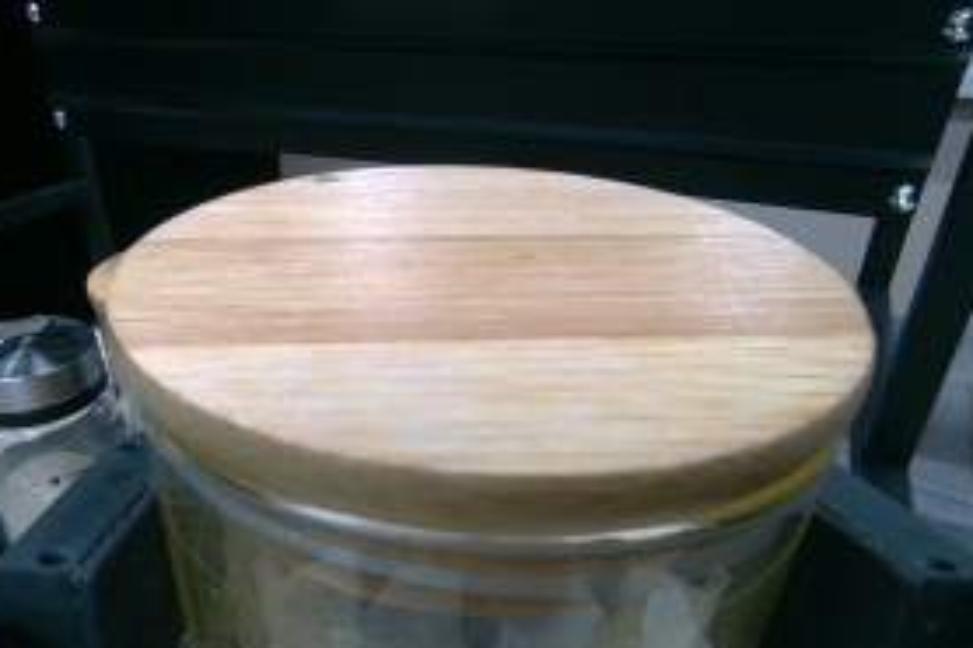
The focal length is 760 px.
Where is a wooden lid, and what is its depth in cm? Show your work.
Pixel: (502, 352)
Endpoints: (115, 329), (866, 371)
Apparent size = sqrt((866 - 115)**2 + (371 - 329)**2) = 752 px
True size ~ 6.1 cm
Depth = focal length * true size / apparent size = 760 * 6.1 / 752 = 6.2 cm
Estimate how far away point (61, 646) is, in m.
0.069
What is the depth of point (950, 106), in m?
0.231
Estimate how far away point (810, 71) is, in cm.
24.3
